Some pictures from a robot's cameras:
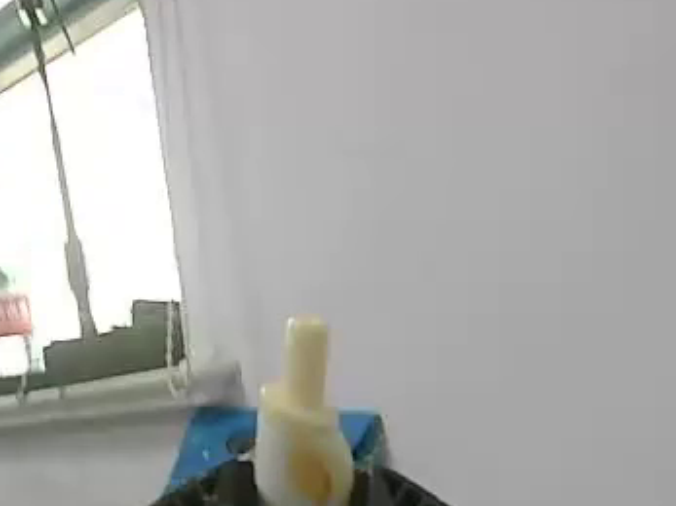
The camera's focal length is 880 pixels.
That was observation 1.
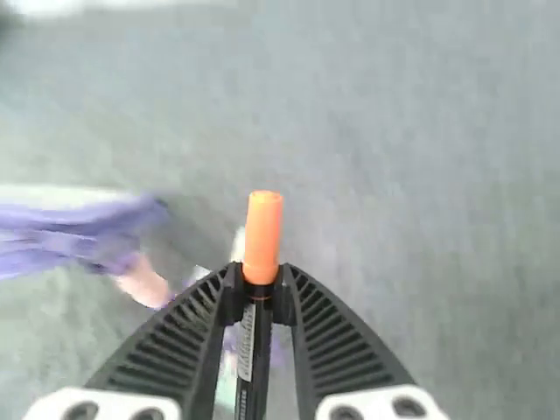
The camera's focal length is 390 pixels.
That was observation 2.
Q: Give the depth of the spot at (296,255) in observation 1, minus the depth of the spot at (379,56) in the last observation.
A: 27.2 cm
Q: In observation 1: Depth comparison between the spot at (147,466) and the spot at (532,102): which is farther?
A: The spot at (147,466)
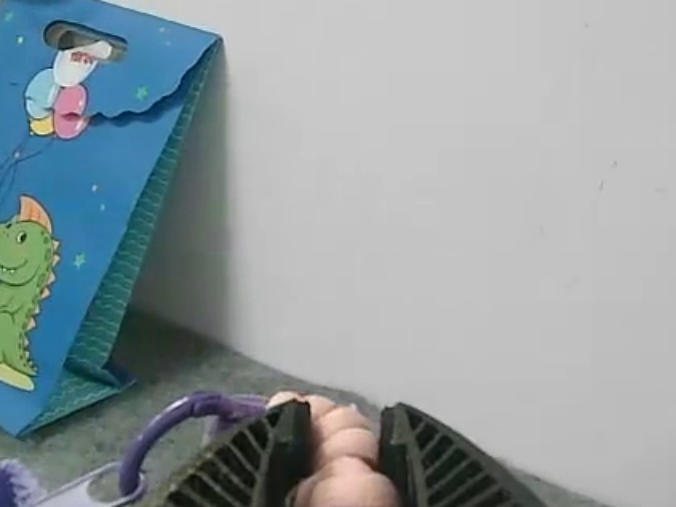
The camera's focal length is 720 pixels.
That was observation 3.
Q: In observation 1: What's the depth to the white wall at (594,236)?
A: 48.6 cm
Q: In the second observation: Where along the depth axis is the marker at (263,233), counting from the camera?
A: 12.9 cm
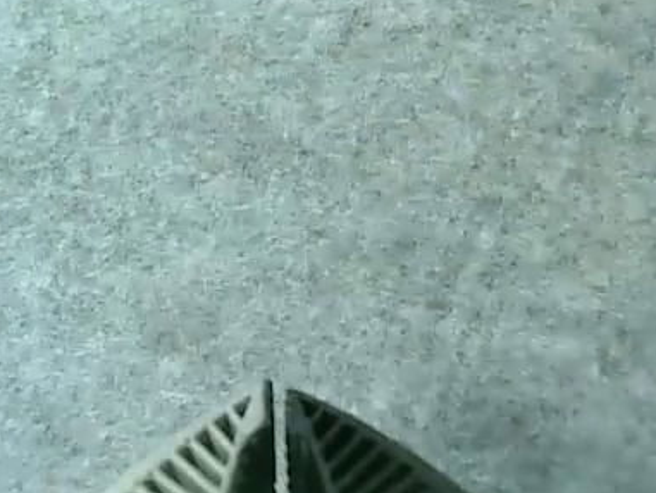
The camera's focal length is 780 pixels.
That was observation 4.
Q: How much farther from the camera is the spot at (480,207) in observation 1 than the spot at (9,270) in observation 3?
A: 11.0 cm
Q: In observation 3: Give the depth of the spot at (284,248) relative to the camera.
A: 43.5 cm
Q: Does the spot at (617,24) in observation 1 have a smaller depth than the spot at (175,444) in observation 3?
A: No
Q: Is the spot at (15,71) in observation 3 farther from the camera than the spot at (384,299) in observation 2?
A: Yes
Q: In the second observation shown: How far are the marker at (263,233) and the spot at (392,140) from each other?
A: 23.3 cm
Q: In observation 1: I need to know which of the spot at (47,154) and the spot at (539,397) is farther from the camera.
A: The spot at (47,154)
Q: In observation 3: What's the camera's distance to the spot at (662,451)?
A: 35.4 cm
